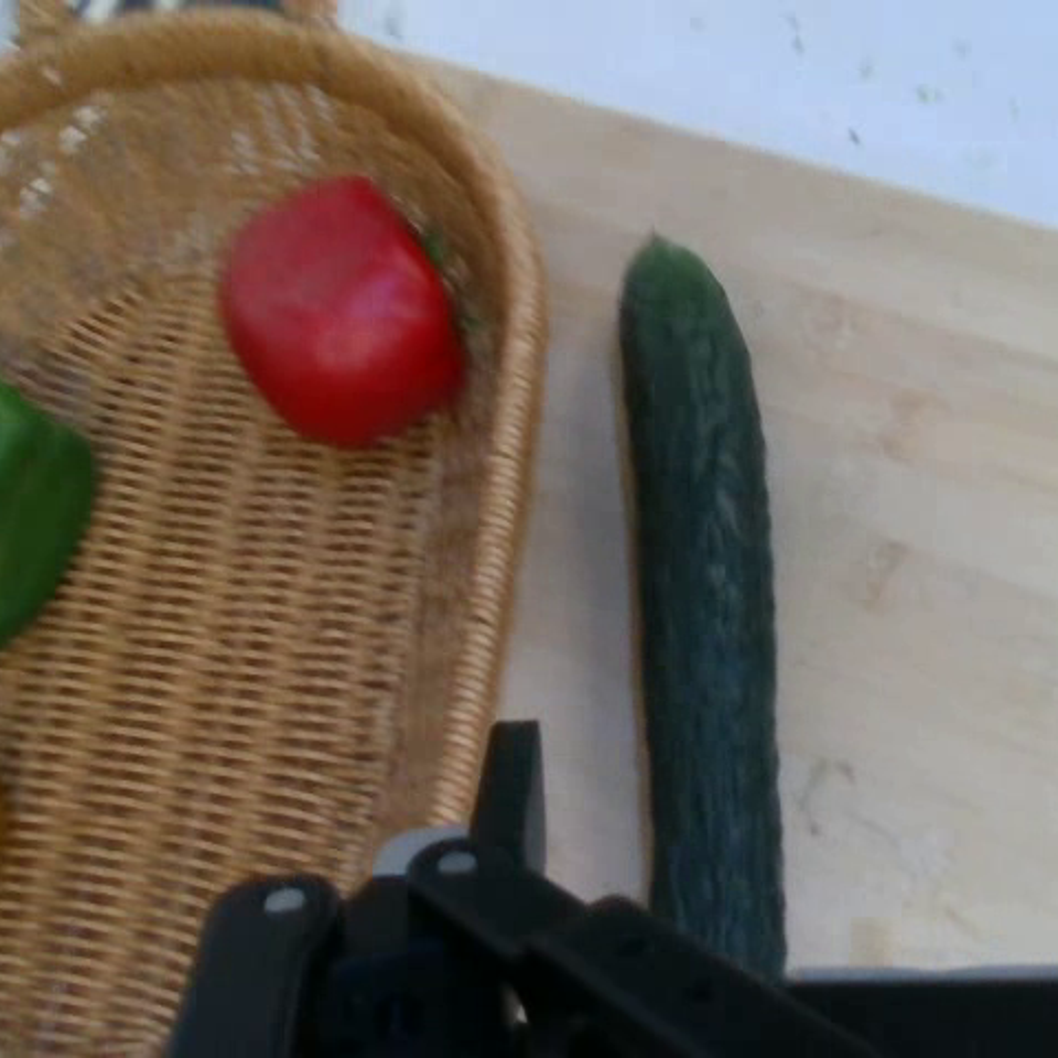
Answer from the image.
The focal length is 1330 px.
- Is the width of the red pepper at pixel column 338, row 309 above 80 millimeters? Yes or no?
- No
- Depth of the cucumber at pixel column 706, row 640 from the viewer? Reply in plain English.
- In camera coordinates, the cucumber at pixel column 706, row 640 has a depth of 346 millimeters.
- Tell me the distance between the cucumber at pixel column 706, row 640 and the red pepper at pixel column 338, row 309. Reply in plain English.
- Measured point to point, the cucumber at pixel column 706, row 640 and the red pepper at pixel column 338, row 309 are 136 millimeters apart.
